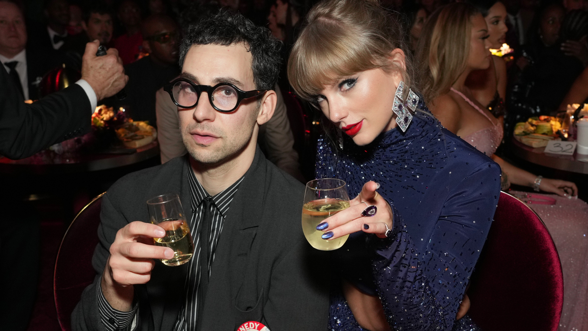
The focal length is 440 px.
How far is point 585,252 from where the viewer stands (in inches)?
108

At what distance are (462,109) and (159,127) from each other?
2211 millimetres

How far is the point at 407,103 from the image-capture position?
1593 mm

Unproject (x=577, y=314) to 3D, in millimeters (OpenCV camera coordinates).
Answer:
(1704, 897, 2654)

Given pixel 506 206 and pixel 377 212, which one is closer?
pixel 377 212

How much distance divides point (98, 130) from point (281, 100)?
60.0 inches

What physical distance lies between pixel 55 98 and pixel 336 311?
62.7 inches

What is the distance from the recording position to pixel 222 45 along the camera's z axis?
1609 mm

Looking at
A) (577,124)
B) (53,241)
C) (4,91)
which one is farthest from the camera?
(53,241)

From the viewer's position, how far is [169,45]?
14.5ft

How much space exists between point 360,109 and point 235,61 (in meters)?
0.49

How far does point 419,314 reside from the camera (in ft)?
4.29

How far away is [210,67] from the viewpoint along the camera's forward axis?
5.16ft

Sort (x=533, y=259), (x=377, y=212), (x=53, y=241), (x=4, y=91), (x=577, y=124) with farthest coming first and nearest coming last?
(x=53, y=241) → (x=577, y=124) → (x=4, y=91) → (x=533, y=259) → (x=377, y=212)

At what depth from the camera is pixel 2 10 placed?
4.42 meters

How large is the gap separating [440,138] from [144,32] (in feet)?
12.4

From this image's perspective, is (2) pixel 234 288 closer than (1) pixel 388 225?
No

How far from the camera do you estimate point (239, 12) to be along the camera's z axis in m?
1.80

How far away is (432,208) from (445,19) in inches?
72.5

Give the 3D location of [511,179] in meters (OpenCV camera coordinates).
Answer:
(1.60, 0.11, 3.25)

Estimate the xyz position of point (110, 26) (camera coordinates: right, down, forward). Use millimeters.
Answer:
(-2715, -2056, 6527)

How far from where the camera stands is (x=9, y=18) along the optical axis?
4473 millimetres

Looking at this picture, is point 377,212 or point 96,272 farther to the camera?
point 96,272
